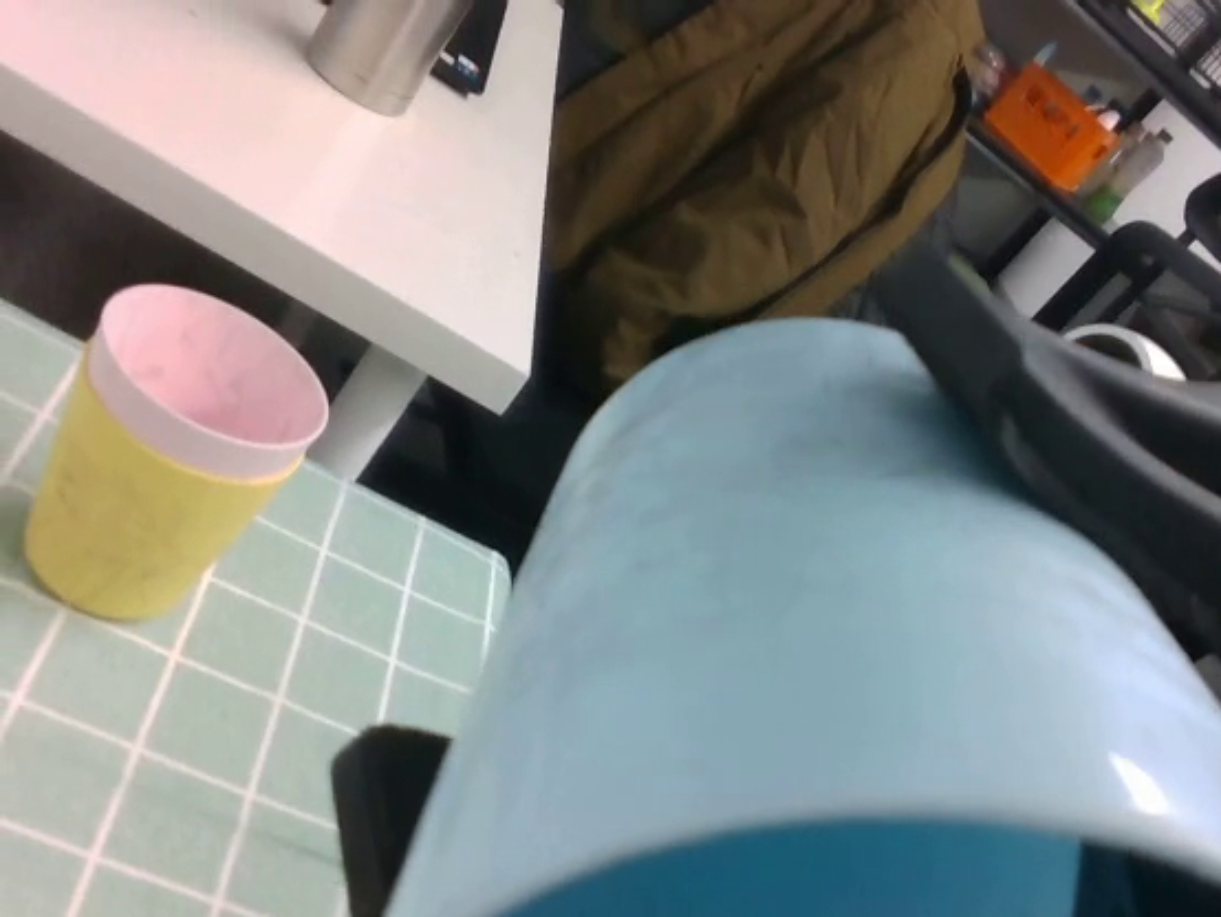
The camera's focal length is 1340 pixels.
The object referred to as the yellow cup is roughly 117 millimetres long.
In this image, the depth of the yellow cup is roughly 419 millimetres.
